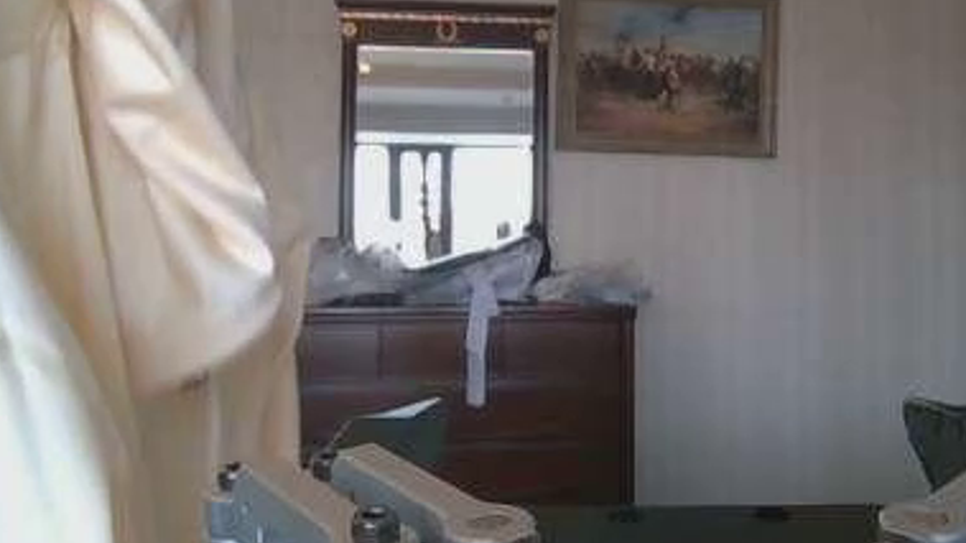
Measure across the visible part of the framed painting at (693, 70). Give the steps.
Actual size ≈ 80.4 cm
Opposite edges: (559, 65), (776, 74)
Size in the image = √((776 − 559)² + (74 − 65)²) = 217 px
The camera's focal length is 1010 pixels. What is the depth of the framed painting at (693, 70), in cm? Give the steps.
Depth = focal length × actual size ÷ size in the image = 1010 × 80.4 ÷ 217 = 374.2 cm
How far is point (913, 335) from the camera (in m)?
3.768
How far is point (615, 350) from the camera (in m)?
3.098
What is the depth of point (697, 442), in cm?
360.8
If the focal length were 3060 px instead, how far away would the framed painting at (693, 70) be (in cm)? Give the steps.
Depth = focal length × actual size ÷ size in the image = 3060 × 80.4 ÷ 217 = 1133.8 cm
